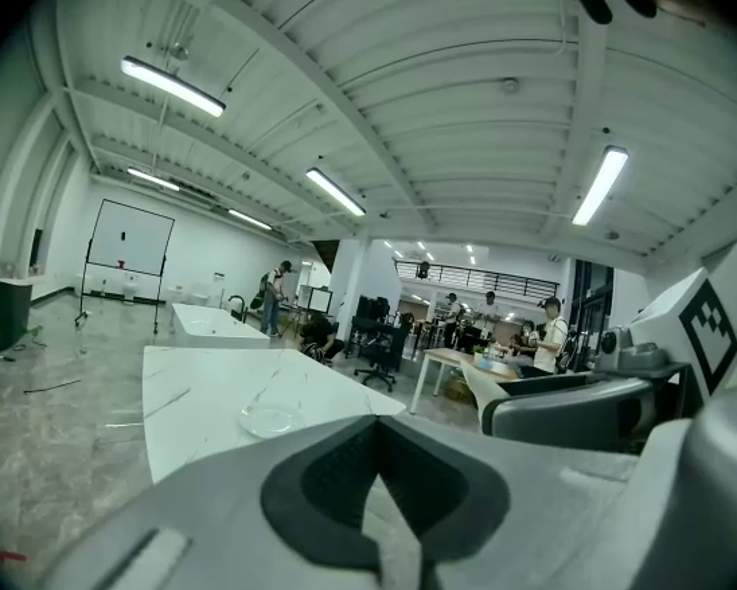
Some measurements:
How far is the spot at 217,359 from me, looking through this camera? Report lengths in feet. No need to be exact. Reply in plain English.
Approximately 2 feet.
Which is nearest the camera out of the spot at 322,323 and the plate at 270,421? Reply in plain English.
I'd say the plate at 270,421.
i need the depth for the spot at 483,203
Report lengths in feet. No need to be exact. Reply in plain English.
Roughly 8 feet.
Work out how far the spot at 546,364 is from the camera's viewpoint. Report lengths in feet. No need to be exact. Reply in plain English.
Estimated at 5 feet.
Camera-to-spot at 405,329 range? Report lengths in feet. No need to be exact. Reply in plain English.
10 feet.
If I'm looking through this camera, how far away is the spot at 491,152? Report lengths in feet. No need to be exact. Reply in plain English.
5 feet, roughly.
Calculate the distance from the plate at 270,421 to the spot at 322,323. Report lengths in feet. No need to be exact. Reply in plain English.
About 9 feet apart.
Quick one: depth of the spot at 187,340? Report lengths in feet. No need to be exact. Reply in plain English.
It's about 4 feet away.
